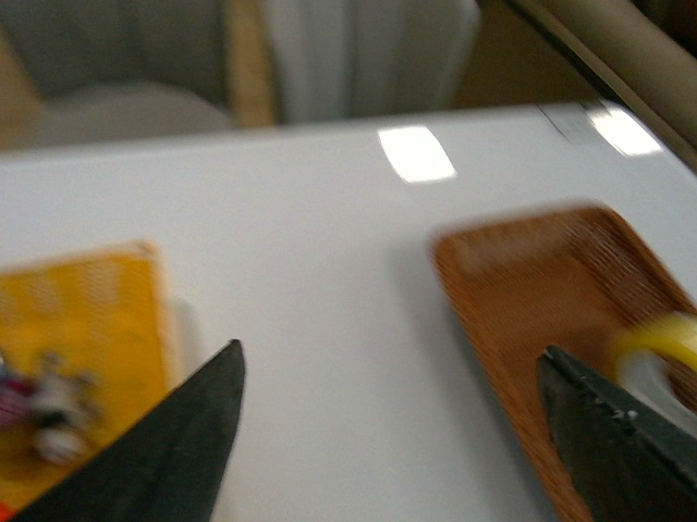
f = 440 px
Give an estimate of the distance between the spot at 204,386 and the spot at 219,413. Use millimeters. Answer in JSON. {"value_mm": 7}
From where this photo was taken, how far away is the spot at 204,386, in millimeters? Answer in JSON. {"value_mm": 82}
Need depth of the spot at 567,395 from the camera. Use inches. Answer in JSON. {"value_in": 3.4}
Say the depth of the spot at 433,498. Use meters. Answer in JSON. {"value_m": 0.361}
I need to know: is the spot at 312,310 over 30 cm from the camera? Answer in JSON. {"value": true}
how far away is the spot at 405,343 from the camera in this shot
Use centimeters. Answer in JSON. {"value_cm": 43.6}
